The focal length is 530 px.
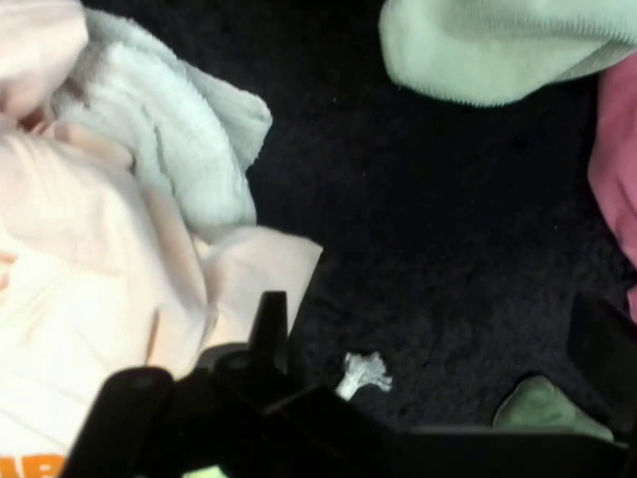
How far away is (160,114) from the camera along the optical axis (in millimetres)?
253

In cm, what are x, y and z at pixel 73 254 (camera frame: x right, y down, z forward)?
(-9.1, 0.6, 19.8)

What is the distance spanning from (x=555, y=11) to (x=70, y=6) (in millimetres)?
206

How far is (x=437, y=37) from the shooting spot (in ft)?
0.82

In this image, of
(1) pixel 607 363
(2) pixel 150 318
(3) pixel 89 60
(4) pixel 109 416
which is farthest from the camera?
(3) pixel 89 60

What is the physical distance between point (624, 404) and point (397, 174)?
0.20 metres

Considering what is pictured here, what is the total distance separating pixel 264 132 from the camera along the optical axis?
0.993 feet

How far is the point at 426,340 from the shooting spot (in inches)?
13.66

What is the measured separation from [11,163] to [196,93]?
0.10m

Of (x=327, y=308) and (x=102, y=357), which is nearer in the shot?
(x=102, y=357)

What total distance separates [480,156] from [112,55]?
0.21 m

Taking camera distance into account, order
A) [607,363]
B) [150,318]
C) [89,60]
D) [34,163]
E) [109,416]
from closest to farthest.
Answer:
1. [109,416]
2. [607,363]
3. [34,163]
4. [150,318]
5. [89,60]

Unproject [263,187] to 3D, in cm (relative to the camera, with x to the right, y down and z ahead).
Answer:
(-3.3, -3.1, 31.5)

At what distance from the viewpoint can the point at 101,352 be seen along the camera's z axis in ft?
0.71

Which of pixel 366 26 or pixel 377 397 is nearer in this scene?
pixel 366 26

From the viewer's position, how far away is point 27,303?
0.21 metres

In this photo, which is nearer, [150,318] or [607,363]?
[607,363]

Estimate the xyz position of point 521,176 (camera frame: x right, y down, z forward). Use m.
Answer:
(0.122, -0.038, 0.316)

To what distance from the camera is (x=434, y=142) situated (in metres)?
0.31

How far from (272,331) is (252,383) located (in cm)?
2.4

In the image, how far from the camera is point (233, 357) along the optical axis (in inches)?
4.57

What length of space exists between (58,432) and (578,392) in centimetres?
32.1

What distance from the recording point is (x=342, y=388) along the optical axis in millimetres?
349
